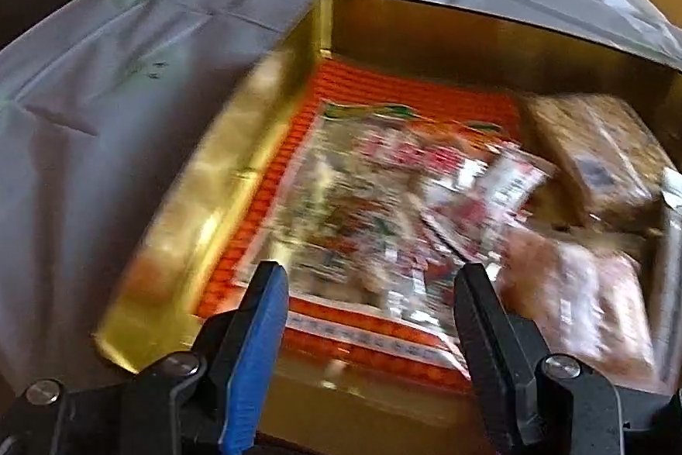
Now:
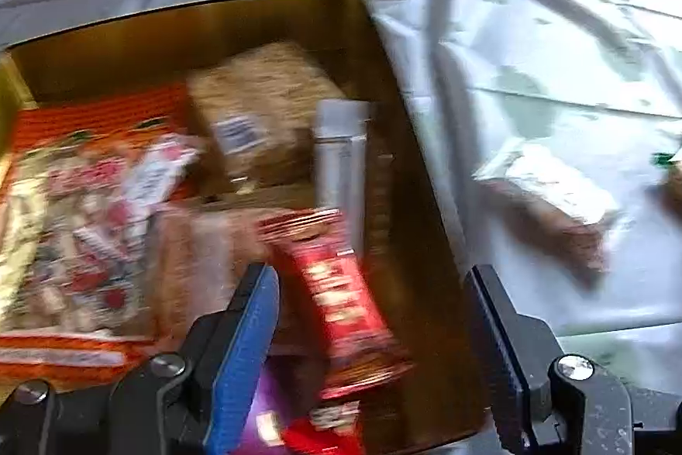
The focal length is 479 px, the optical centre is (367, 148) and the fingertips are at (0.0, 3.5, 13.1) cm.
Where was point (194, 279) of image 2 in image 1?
[569, 302]
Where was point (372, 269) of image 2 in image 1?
out of view
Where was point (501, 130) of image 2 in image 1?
out of view
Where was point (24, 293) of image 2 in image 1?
[342, 260]
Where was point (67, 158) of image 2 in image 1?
[390, 129]
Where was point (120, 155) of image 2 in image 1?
[460, 149]
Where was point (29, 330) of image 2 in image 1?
[339, 302]
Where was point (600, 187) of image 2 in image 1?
out of view
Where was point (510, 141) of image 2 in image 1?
out of view
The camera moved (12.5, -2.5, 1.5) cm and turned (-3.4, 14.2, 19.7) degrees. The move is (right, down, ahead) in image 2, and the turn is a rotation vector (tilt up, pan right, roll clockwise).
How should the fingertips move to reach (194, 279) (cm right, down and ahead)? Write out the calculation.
Match in image 1: (569, 302)
Lens distortion: too large to triangulate
Depth by eye ≈ 18.7 cm
Right of the camera ≈ -7.3 cm
Down from the camera ≈ 5.5 cm
From the fingertips = (right, down, depth) - fingertips = (-7.3, 5.5, 18.7) - (0.0, 3.5, 13.1) = (-7.3, 2.0, 5.6) cm
If I closed now, would that point be between the fingertips? no
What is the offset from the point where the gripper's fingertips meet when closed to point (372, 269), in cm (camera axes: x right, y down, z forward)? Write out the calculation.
Match in image 1: out of view, so can't triangulate
Depth by eye ≈ 19.7 cm
Right of the camera = (x - centre x) * depth / focal length = (372 - 367) * 19.7 / 479 = 0.2 cm
Down from the camera = (y - centre y) * depth / focal length = (269 - 148) * 19.7 / 479 = 5.0 cm
From the fingertips = (right, down, depth) - fingertips = (0.2, 5.0, 19.7) - (0.0, 3.5, 13.1) = (0.2, 1.5, 6.6) cm
If I closed now, would that point be between the fingertips? no
